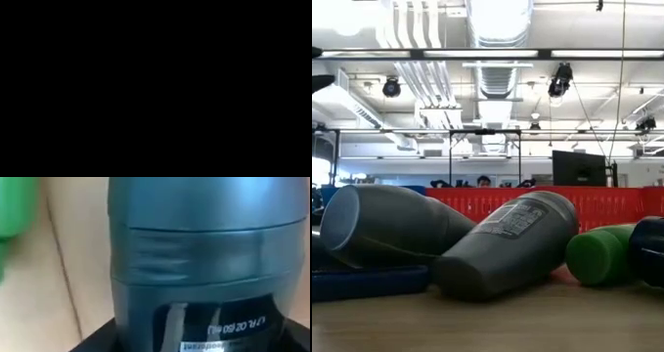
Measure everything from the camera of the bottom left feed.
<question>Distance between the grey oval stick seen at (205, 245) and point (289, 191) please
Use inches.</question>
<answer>approx 0.9 inches</answer>
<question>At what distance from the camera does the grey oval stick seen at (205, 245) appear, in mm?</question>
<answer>Roughly 68 millimetres from the viewpoint.</answer>
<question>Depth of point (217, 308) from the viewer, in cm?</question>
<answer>Around 7.1 centimetres.</answer>
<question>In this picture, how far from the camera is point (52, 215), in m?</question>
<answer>Approximately 0.124 metres.</answer>
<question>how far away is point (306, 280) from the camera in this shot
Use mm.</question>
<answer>Somewhere near 115 millimetres.</answer>
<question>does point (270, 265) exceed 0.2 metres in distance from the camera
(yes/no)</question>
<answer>No.</answer>
